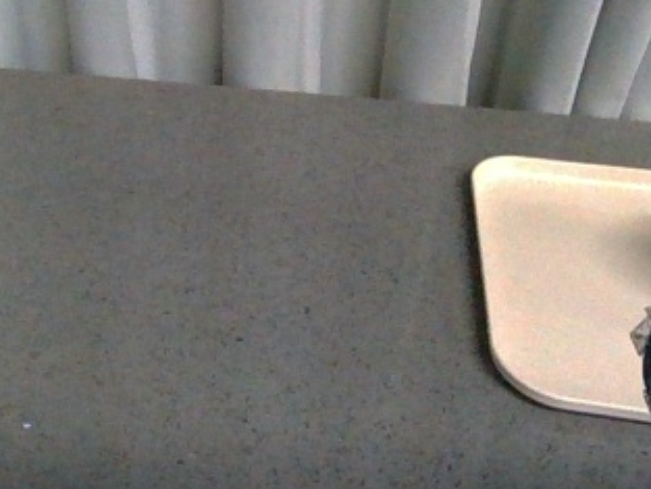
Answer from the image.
(1) So how far away from us is the spot at (263,381) in this picture? I need it in mm. Reply in plain English.
Solution: Looking through the camera, the spot at (263,381) is about 426 mm away.
(2) depth from camera for the spot at (481,475)
I need it in mm. Reply in plain English.
Solution: From where the picture was taken, the spot at (481,475) is about 393 mm away.
(3) Which is closest to the camera between the spot at (606,207) and the spot at (1,229)? Reply in plain English.
Solution: Comparing how far the spot at (606,207) and the spot at (1,229) are from the camera, the nearer is the spot at (1,229).
(4) distance camera the spot at (504,44)
I need it in mm. Reply in plain English.
Solution: The range from the camera to the spot at (504,44) is 688 mm.
(5) Looking at this photo, what's the depth of the spot at (375,481)? I need it in mm. Reply in plain English.
Solution: The range from the camera to the spot at (375,481) is 385 mm.
(6) how far is it the spot at (504,44) to the spot at (82,413)
I need it in mm. Reply in plain English.
Solution: Going straight from the spot at (504,44) to the spot at (82,413) covers 462 mm.
(7) What distance is there between the spot at (606,207) and the spot at (375,481)? I need it in mm. Reply in plain English.
Solution: The spot at (606,207) and the spot at (375,481) sit about 292 mm from each other.
